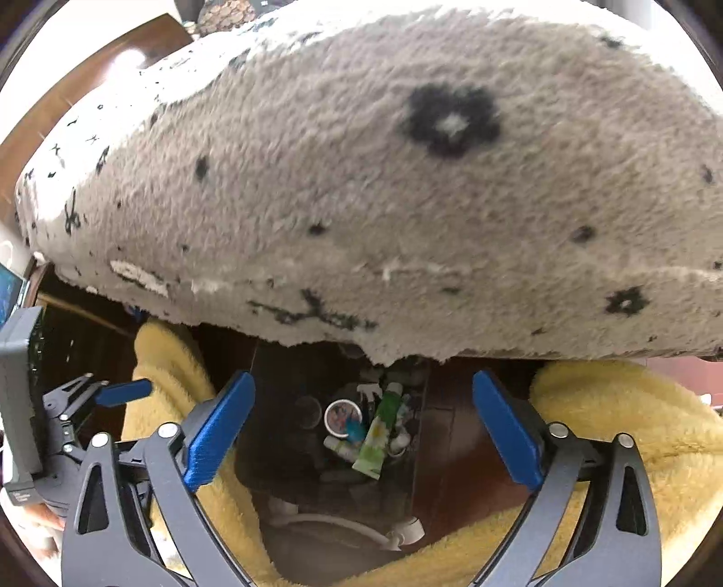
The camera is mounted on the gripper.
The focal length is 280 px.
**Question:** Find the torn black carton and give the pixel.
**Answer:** No torn black carton in view, so I can't say.

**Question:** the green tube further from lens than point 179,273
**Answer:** yep

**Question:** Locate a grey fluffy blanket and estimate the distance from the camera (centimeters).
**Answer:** 407,203, 9cm

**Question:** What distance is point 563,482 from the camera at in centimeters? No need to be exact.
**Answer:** around 4cm

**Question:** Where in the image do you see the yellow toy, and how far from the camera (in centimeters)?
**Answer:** No yellow toy in view, so I can't say.

